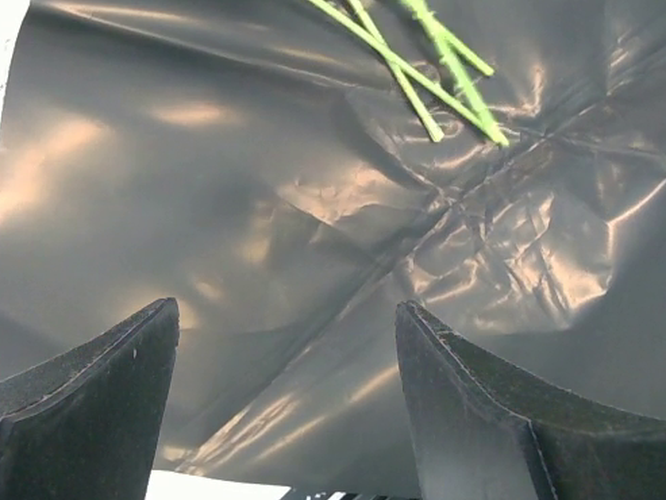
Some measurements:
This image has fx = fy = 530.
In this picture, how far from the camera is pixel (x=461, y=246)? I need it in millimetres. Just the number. 354
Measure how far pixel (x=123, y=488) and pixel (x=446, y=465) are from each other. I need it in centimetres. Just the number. 6.5
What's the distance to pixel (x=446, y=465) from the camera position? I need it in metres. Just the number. 0.101
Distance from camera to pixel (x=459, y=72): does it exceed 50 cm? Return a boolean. false
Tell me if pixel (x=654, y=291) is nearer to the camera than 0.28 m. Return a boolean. false
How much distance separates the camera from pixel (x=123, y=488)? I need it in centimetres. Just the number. 10.6
